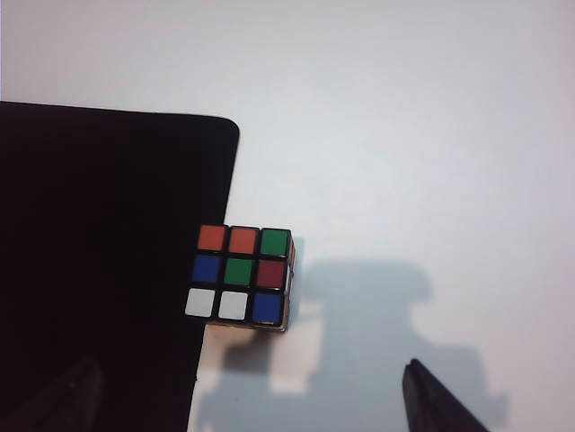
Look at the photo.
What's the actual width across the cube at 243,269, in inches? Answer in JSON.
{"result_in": 2.3}

